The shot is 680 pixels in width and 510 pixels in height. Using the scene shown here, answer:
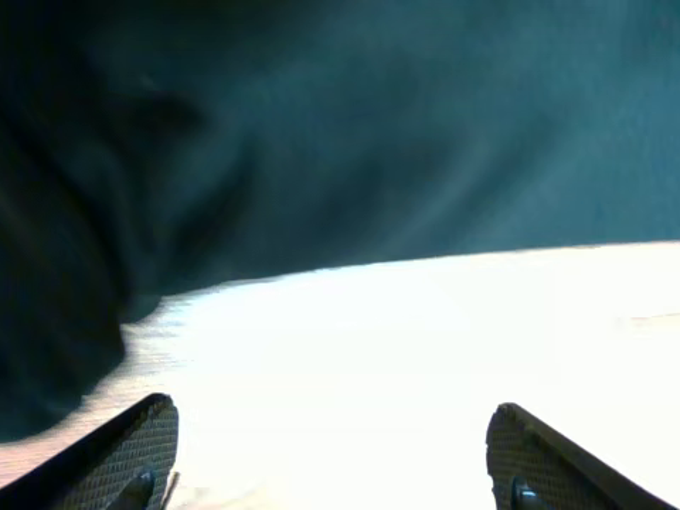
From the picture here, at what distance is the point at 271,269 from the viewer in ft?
0.511

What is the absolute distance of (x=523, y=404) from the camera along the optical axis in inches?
8.80

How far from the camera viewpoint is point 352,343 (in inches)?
7.13

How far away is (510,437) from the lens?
8.4cm

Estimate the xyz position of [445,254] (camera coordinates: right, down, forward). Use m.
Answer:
(0.037, 0.000, 0.163)

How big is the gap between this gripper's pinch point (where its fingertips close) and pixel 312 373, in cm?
9.4

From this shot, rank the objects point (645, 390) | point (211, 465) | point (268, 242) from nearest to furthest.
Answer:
point (268, 242) < point (211, 465) < point (645, 390)

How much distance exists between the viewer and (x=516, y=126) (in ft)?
0.458

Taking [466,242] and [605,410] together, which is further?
[605,410]

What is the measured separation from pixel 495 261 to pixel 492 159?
4.1cm

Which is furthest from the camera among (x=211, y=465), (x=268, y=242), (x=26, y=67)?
(x=211, y=465)

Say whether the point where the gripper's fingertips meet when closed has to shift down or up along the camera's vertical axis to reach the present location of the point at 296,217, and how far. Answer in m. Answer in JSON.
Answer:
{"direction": "up", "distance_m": 0.046}

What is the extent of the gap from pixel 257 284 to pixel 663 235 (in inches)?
6.04

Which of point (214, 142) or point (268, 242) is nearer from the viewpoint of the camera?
point (214, 142)

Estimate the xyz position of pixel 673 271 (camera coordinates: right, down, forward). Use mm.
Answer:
(136, 7, 187)

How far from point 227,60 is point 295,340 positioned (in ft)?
0.335

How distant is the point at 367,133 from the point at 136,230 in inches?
2.96

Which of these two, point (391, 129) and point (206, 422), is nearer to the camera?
point (391, 129)

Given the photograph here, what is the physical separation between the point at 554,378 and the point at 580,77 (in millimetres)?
141

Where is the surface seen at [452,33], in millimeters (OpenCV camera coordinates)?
(30, -59, 122)

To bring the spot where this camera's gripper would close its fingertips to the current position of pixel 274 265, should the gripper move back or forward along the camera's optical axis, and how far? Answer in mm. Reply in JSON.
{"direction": "forward", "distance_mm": 60}

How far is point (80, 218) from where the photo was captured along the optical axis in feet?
0.440

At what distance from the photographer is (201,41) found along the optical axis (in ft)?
0.372

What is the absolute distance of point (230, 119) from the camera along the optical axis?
0.125 metres

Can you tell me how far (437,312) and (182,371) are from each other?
3.98 inches

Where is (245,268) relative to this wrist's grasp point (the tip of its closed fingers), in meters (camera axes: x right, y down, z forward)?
(-0.030, -0.029, 0.058)

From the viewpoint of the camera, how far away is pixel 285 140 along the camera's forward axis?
0.131 metres
